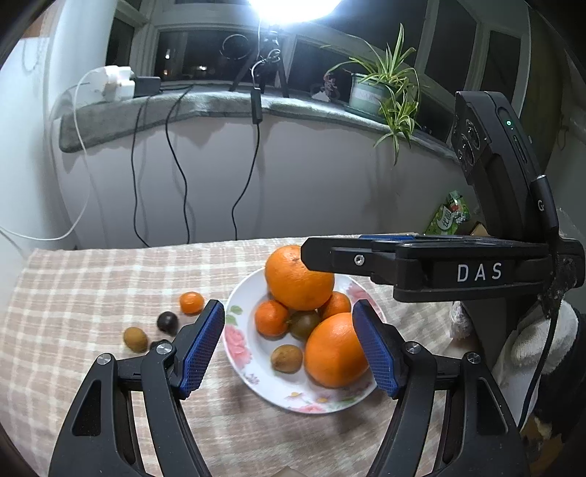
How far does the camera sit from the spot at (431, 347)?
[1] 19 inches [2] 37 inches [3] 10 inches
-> 3
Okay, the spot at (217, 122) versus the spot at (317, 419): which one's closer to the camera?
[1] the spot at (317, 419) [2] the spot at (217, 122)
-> 1
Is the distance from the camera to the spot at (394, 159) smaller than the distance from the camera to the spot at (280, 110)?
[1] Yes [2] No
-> 2
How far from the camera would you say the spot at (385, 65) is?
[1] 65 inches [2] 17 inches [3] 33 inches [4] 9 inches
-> 2
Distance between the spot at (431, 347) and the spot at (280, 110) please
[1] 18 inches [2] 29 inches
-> 1
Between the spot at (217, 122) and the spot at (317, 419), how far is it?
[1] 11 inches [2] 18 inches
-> 2
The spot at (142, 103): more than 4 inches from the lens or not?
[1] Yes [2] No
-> 1
